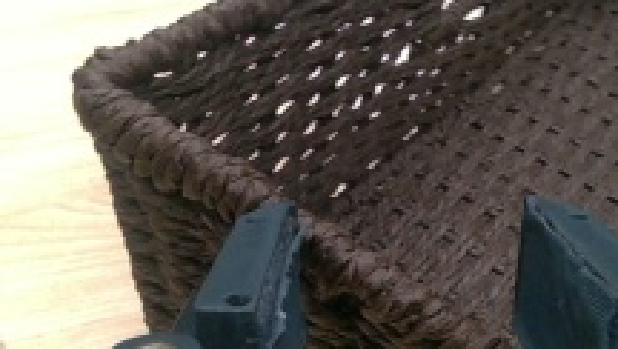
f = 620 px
The range from the camera to the spot at pixel 90,173 is 277 millimeters.
Along the camera's viewing axis, the basket at 542,133 is 291 millimeters out.
From the viewpoint of this photo, the spot at pixel 567,218 is 89 millimeters away.
From where the picture was taken, the spot at pixel 301,224 is about 110 millimeters away.
Comparing how far the spot at pixel 324,321 and the spot at pixel 101,213 are from the camera, the nearer is the spot at pixel 324,321.
The spot at pixel 482,173 lies at roughly 273 millimeters from the camera.
Going straight from the basket at 542,133 to the spot at pixel 90,173 covers 207 millimeters.
As far as I can tell, the spot at pixel 41,247 is 248 millimeters from the camera.
